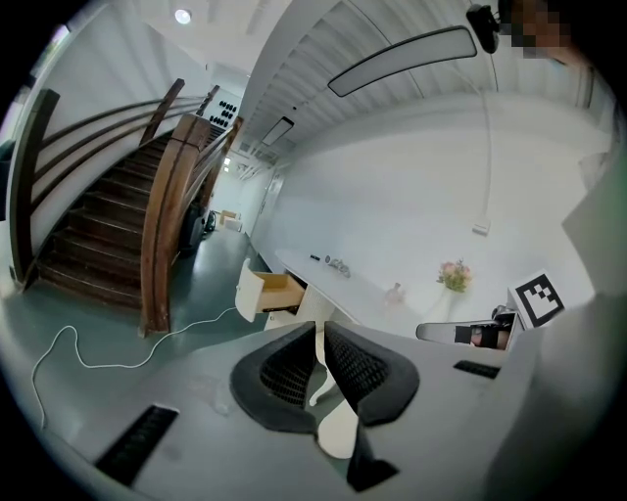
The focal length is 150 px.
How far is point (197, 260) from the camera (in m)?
1.72
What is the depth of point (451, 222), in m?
0.67
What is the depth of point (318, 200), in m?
1.71
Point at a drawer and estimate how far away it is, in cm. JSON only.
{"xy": [260, 293], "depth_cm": 58.8}
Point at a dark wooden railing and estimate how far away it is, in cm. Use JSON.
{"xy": [188, 164], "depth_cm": 52.4}
